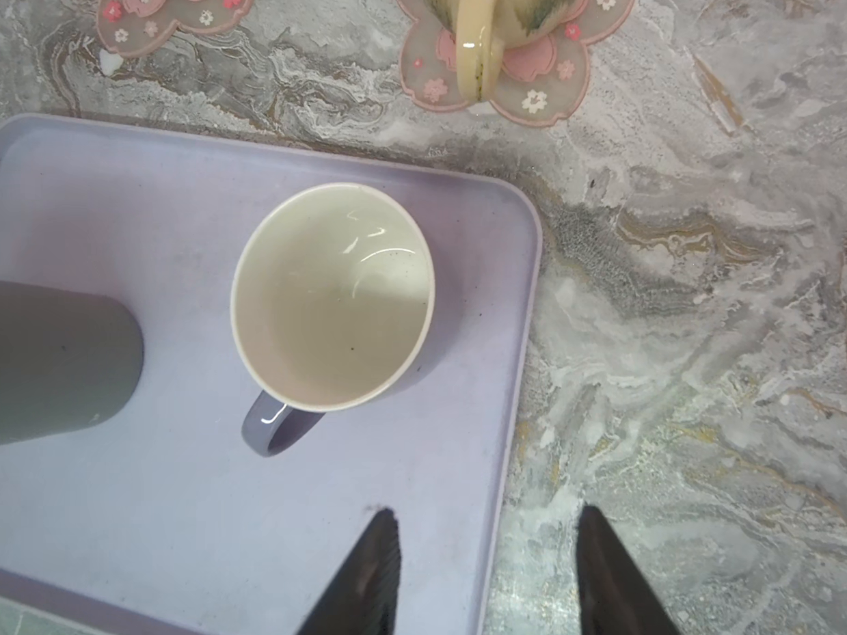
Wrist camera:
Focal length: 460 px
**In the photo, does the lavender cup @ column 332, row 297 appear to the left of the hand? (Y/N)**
Y

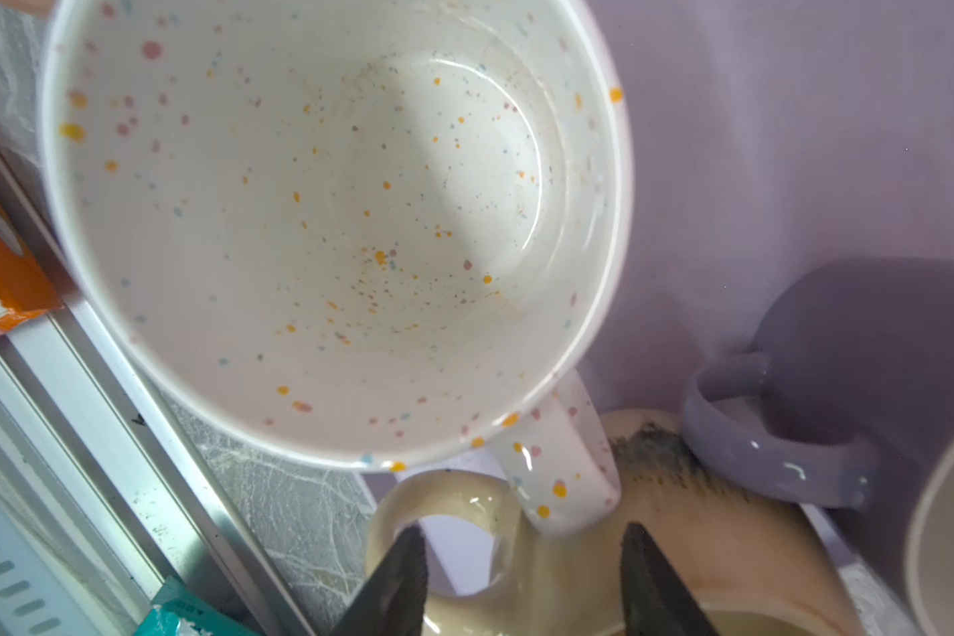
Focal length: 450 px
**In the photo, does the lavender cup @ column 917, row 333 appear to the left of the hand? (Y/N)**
N

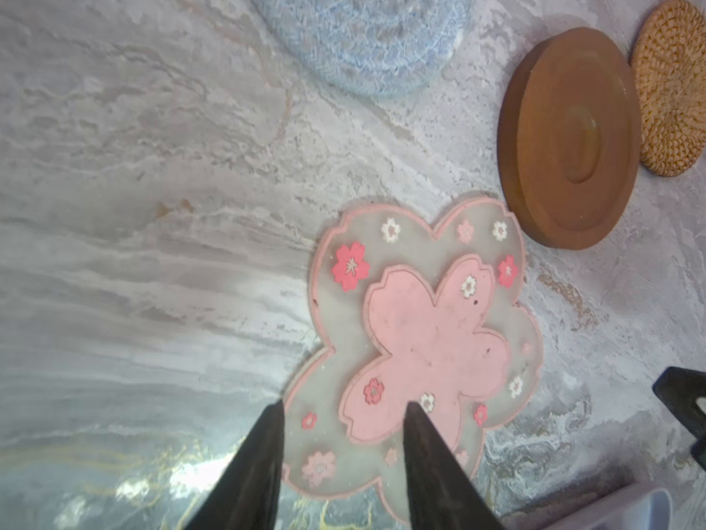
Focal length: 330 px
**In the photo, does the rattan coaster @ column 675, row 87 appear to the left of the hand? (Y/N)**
N

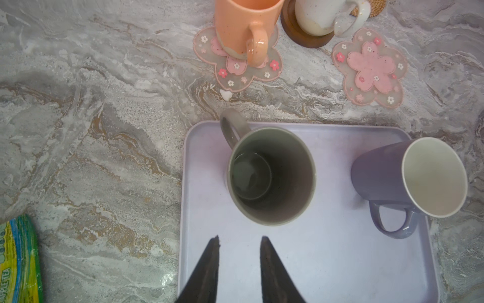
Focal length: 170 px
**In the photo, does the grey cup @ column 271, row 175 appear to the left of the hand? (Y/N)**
N

